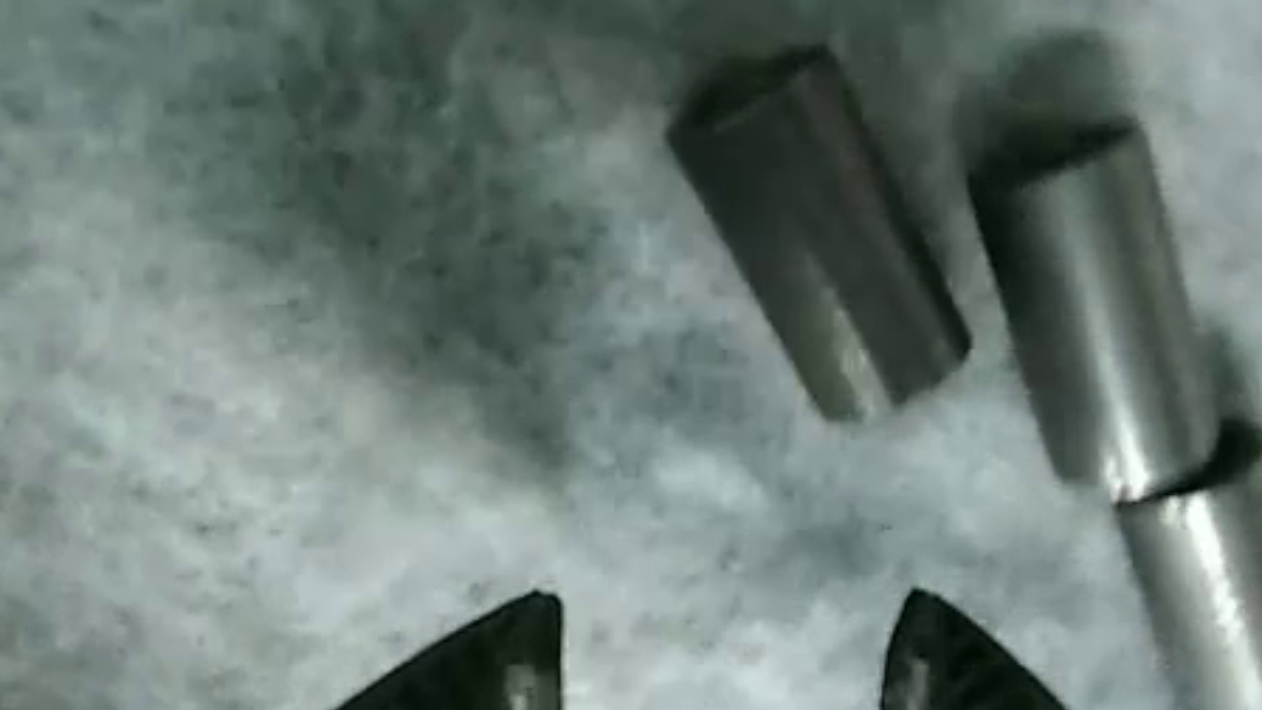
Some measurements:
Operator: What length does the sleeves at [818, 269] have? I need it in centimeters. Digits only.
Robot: 3.8
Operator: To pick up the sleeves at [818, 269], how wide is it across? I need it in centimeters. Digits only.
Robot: 1.7
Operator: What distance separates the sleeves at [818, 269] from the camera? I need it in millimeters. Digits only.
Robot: 125
